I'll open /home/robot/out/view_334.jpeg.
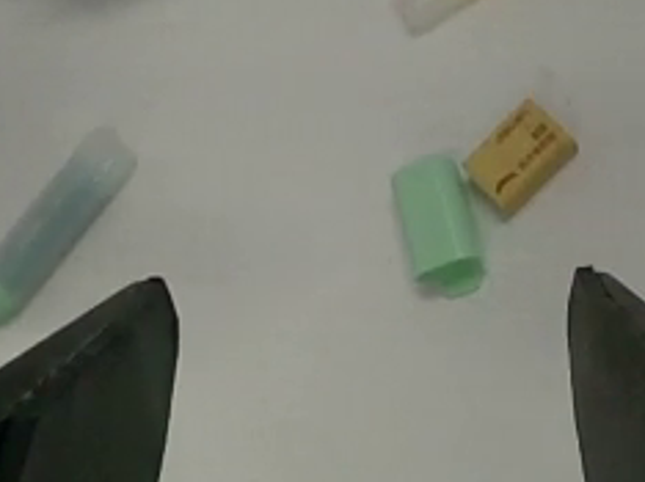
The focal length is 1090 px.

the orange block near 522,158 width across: 2.4 centimeters.
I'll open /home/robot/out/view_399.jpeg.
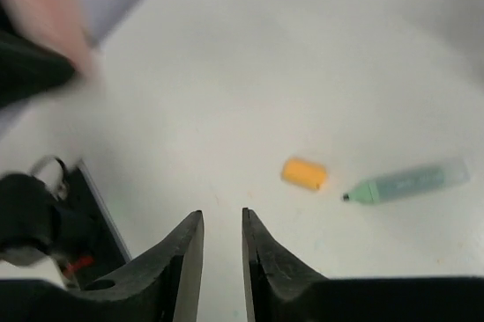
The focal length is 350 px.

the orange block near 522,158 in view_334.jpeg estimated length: 3.5 centimeters.
